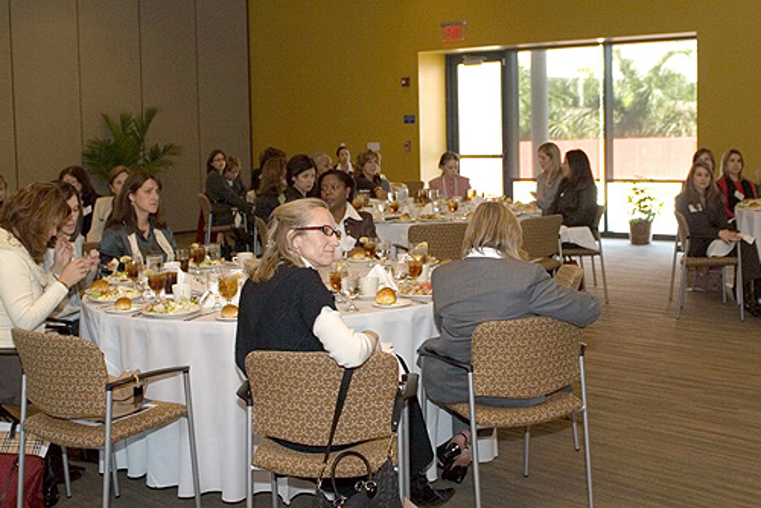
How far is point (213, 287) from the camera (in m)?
4.918
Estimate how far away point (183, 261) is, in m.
5.539
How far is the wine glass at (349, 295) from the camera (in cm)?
486.7
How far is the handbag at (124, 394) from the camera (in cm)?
427.7
